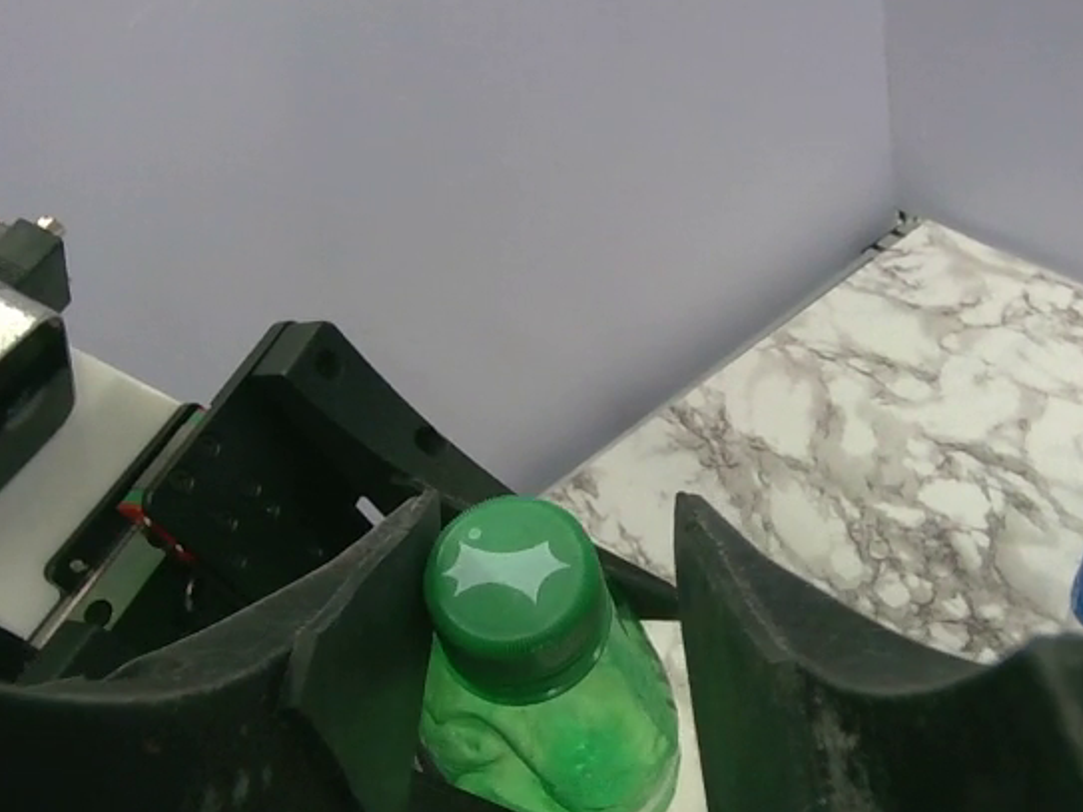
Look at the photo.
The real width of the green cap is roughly 2.7 centimeters.
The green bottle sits 12.6 centimeters from the camera.
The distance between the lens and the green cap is 12.4 centimeters.
